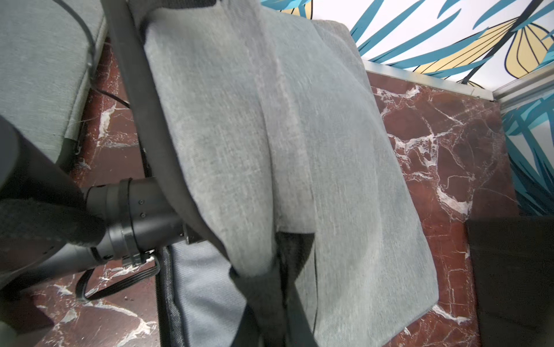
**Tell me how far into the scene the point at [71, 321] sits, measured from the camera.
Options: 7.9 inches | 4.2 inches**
7.9 inches

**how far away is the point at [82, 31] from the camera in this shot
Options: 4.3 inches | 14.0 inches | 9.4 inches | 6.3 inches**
9.4 inches

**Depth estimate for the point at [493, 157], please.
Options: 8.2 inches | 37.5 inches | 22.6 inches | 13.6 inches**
13.6 inches

